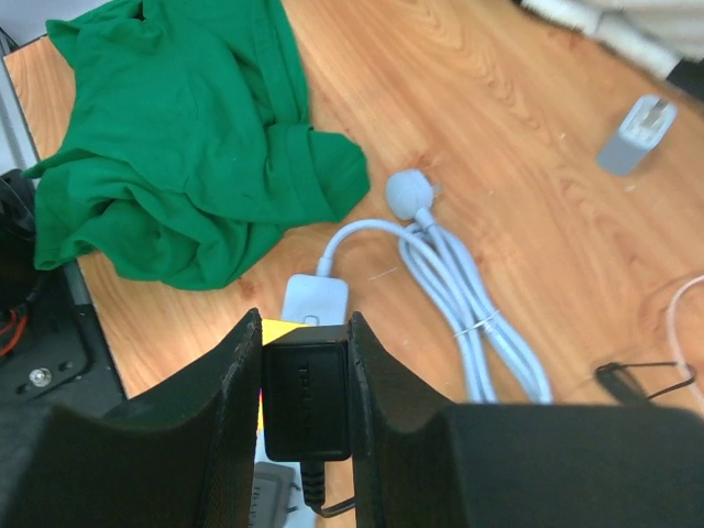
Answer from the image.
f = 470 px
Could you estimate how much farther the point at (154, 354) is from the camera than the black plug adapter @ (307, 398)? Give it in m. Answer: About 0.225 metres
Who's farther from the camera here, the point at (337, 421) or the point at (579, 223)? Answer: The point at (579, 223)
Which one is closer to the lens, the point at (255, 44) or the point at (250, 380), in this image? Answer: The point at (250, 380)
Work out how far the point at (96, 184) is from the camera's viewpoint. Give it in m. Answer: About 0.335 metres
What depth would a depth sensor at the camera report for the point at (630, 209)? Give it in m. Answer: About 0.366 metres
